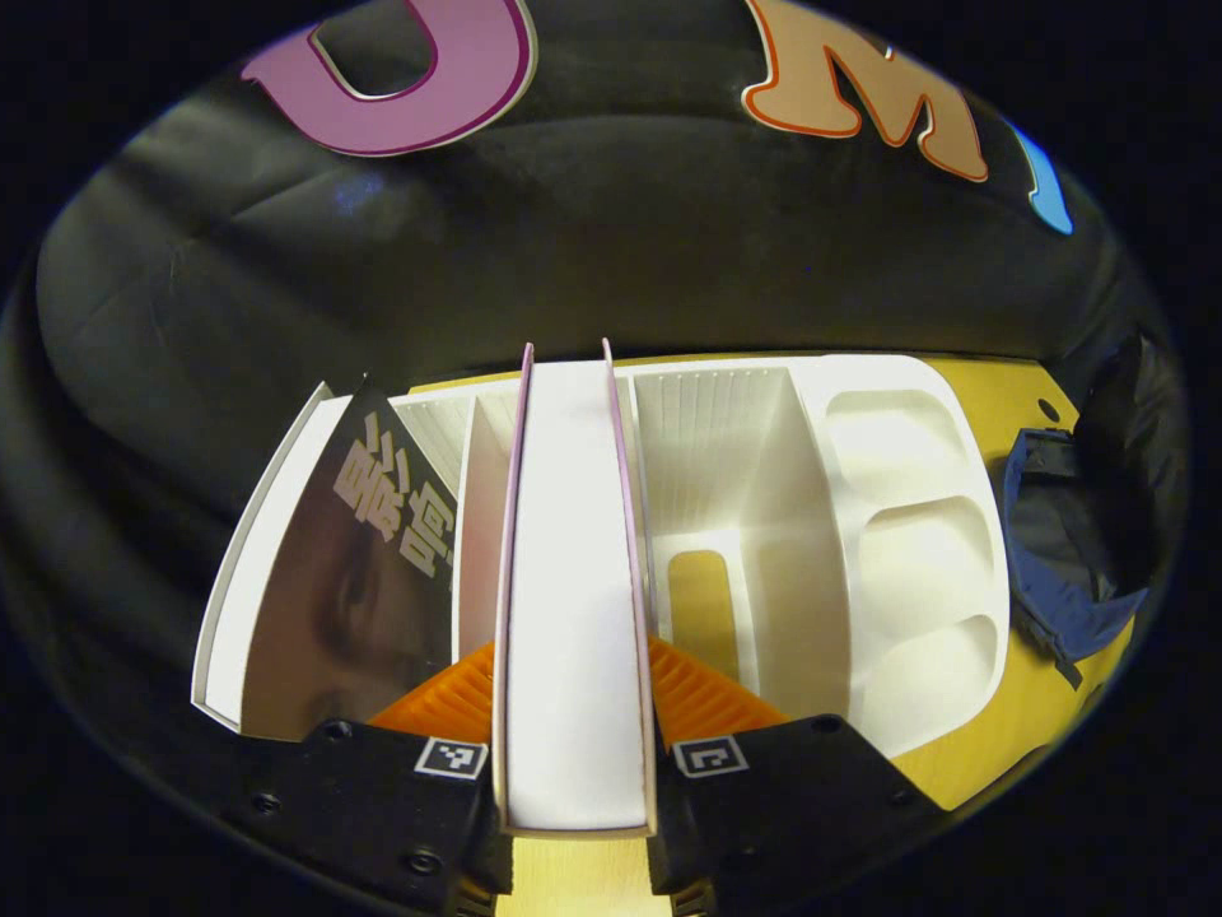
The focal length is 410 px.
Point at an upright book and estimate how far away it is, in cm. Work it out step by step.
Pixel: (573, 599)
Edges: (499, 589), (646, 589)
Size in pixels = 646 - 499 = 147 px
Real size ≈ 4.3 cm
Distance = focal length * real size / size in pixels = 410 * 4.3 / 147 = 12.0 cm
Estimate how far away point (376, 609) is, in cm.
11.9
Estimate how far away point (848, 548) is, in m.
0.132
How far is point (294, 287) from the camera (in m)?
0.282
